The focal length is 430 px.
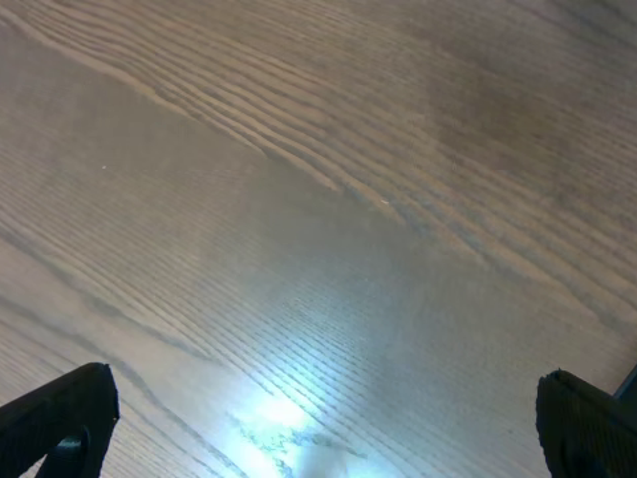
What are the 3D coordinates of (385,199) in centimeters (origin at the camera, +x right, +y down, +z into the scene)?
(5.6, -3.2, 35.6)

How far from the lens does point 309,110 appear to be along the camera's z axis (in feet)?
1.225

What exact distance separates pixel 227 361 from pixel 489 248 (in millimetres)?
241

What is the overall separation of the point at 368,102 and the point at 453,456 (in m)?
0.295

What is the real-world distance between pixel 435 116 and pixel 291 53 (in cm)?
13.8

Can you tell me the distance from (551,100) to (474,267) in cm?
14.4

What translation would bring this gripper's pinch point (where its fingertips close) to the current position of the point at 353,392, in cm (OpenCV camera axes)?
(2.8, 9.3, 26.0)

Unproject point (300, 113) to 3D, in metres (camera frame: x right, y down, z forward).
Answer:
(-0.015, -0.109, 0.375)

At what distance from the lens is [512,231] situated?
33.3 cm

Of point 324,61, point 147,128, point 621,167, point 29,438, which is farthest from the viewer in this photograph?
point 147,128

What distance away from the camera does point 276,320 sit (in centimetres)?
37.3

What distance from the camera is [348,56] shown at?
0.368 m

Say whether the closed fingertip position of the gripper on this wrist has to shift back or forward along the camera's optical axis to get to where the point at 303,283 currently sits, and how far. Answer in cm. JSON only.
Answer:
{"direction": "forward", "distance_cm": 27.3}

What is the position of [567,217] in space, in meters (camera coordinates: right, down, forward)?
(0.191, -0.017, 0.325)

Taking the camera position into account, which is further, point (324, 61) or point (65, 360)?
point (65, 360)

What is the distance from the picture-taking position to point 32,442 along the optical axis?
7.2cm

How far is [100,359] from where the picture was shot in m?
0.409

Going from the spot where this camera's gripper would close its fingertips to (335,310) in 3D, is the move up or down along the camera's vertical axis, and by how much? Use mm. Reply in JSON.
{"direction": "down", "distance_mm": 26}

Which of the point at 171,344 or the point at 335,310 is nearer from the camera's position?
the point at 335,310

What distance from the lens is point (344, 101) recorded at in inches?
14.45

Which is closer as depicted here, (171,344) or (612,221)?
(612,221)

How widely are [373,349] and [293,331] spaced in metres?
0.069

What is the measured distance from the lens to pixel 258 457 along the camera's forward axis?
14.64 inches

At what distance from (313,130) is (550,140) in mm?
190

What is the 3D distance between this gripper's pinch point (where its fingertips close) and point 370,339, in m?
0.267

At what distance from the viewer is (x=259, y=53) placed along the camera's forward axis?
0.386 meters

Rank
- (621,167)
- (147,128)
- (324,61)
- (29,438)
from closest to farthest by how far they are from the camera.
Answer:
(29,438)
(621,167)
(324,61)
(147,128)
